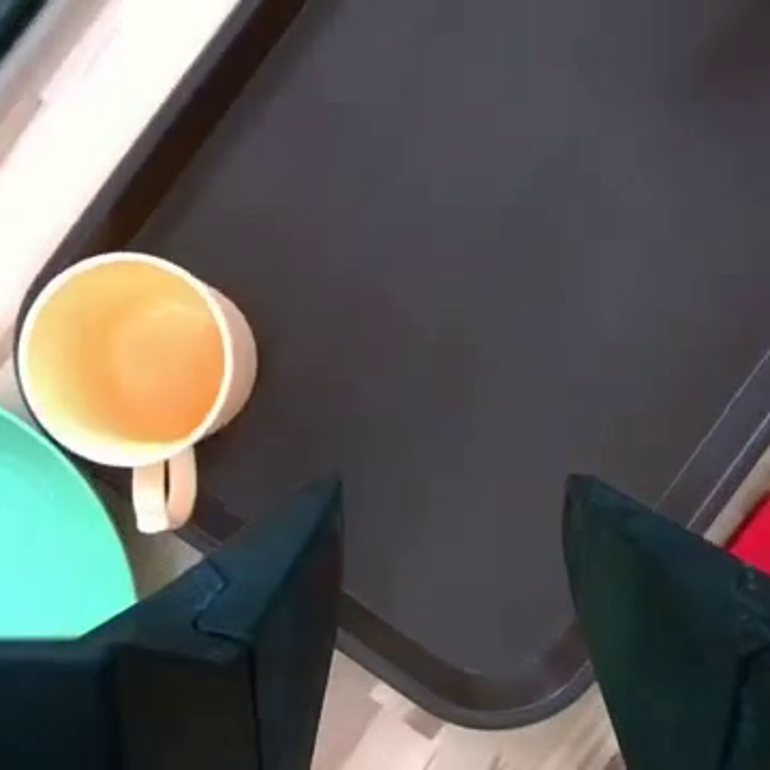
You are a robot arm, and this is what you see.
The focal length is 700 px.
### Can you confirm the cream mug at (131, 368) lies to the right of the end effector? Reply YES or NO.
NO.

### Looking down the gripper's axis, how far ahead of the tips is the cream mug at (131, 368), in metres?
About 0.241 m.

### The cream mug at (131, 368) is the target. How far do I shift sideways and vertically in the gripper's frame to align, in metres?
Left: 0.149 m, then down: 0.055 m.

